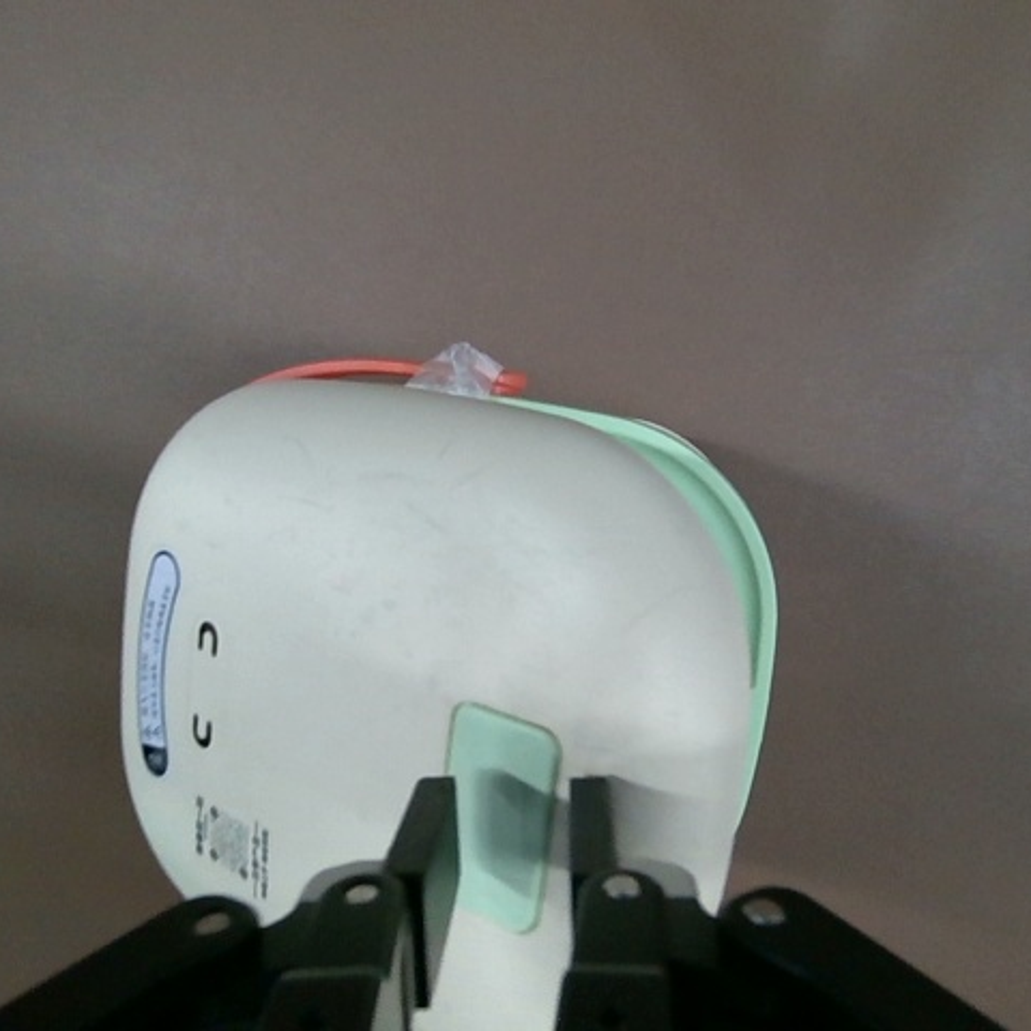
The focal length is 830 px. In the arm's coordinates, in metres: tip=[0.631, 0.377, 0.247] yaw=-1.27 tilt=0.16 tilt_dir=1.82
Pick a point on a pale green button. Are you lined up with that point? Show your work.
Pale green button: at (503, 752)
Going straight down, the gripper lands at: (518, 801)
Offset right in the picture: about -0.003 m
Offset up in the picture: about 0.009 m
Picture right, in the arm's axes = (cos(yaw), sin(yaw)) = (cos(-1.27), sin(-1.27)) = (0.296, -0.955)
Picture up, in the arm's axes = (-sin(yaw), cos(yaw)) = (0.955, 0.296)
Move = offset right * picture right + offset up * picture up = -0.003 * (0.296, -0.955) + 0.009 * (0.955, 0.296) = (0.008, 0.006) m
New position = tip + move = (0.631, 0.377) + (0.008, 0.006) = (0.639, 0.383) m
Length of the move = sqrt(0.008^2 + 0.006^2) = 0.010 m
Lined up (within 0.02 m)? 0.010 < 0.02, so yes
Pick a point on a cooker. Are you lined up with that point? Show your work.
Cooker: at (411, 602)
Going straight down, the gripper lands at: (518, 801)
Offset right in the picture: about -0.025 m
Offset up in the picture: about 0.035 m
Picture right, in the arm's axes = (cos(yaw), sin(yaw)) = (cos(-1.27), sin(-1.27)) = (0.296, -0.955)
Picture up, in the arm's axes = (-sin(yaw), cos(yaw)) = (0.955, 0.296)
Move = offset right * picture right + offset up * picture up = -0.025 * (0.296, -0.955) + 0.035 * (0.955, 0.296) = (0.026, 0.034) m
New position = tip + move = (0.631, 0.377) + (0.026, 0.034) = (0.657, 0.411) m
Length of the move = sqrt(0.026^2 + 0.034^2) = 0.043 m
Lined up (within 0.02 m)? 0.043 >= 0.02, so no
